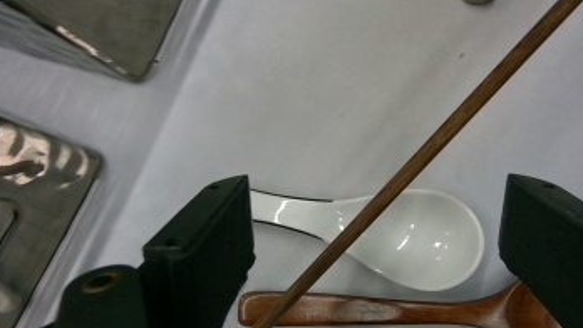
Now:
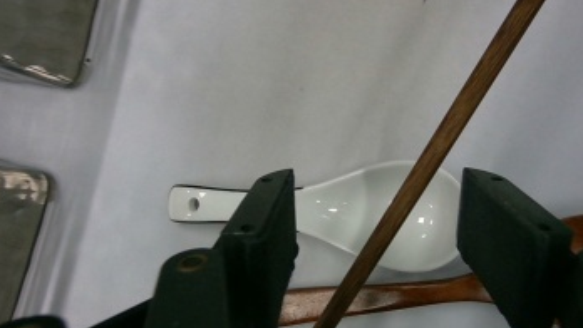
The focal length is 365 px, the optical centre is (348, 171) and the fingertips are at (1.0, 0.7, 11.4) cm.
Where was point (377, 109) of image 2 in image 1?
[407, 142]
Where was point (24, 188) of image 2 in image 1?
[76, 163]
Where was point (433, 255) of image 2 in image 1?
[444, 276]
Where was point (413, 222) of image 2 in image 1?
[428, 245]
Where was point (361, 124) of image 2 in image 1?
[391, 153]
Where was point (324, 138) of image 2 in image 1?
[356, 160]
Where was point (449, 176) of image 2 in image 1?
[466, 208]
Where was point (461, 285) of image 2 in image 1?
[465, 310]
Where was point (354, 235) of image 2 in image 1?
[375, 251]
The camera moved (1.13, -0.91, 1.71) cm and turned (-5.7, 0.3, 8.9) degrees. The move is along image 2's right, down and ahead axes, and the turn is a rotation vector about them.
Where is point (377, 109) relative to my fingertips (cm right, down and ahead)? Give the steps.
Same point in image 1: (407, 142)
Lens distortion: small
With the camera's turn undone = (407, 142) rotated by (5.7, -0.3, -8.9) degrees = (398, 96)
Parallax in x = 398 - 377 = 21 px
Pixels from centre = 398 - 348 = 50 px
Depth = (focal length × move right - pixels from centre × move ahead) / parallax = (365 × 1.13 - 50 × 1.71) / 21 = (412.45 - 85.5) / 21 = 326.95 / 21 = 15.6 cm
Right of the camera = (x - centre x) × depth / focal length = (377 - 348) × 15.6 / 365 = 1.2 cm
Down from the camera = (y - centre y) × depth / focal length = (109 - 171) × 15.6 / 365 = -2.6 cm
Offset = (right, down, depth) - fingertips = (1.2, -2.6, 15.6) - (1.0, 0.7, 11.4) = (0.2, -3.3, 4.2) cm
Is that point where the fingertips would close? no
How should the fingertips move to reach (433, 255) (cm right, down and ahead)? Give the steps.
Same point in image 1: (444, 276)
Lens distortion: small
With the camera's turn undone = (444, 276) rotated by (5.7, -0.3, -8.9) degrees = (452, 222)
Parallax in y = 222 - 255 = -33 px
Pixels from centre = 222 - 171 = 51 px
Depth = (focal length × move down - pixels from centre × move ahead) / parallax = (365 × (-0.91) - 51 × 1.71) / (-33) = (-332.15 - 87.21) / (-33) = -419.36 / (-33) = 12.7 cm
Right of the camera = (x - centre x) × depth / focal length = (433 - 348) × 12.7 / 365 = 3.0 cm
Down from the camera = (y - centre y) × depth / focal length = (255 - 171) × 12.7 / 365 = 2.9 cm
Offset = (right, down, depth) - fingertips = (3.0, 2.9, 12.7) - (1.0, 0.7, 11.4) = (2.0, 2.2, 1.3) cm
Is that point where the fingertips would close? no
